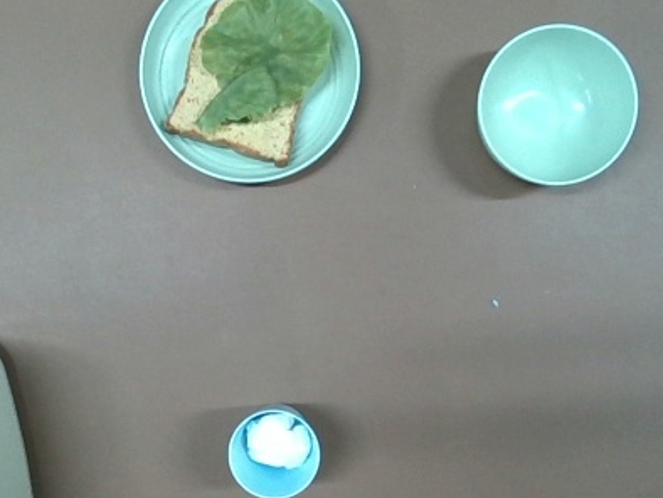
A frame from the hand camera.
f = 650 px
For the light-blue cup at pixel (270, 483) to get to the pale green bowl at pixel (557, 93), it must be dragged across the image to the right.
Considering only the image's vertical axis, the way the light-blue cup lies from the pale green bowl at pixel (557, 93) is down.
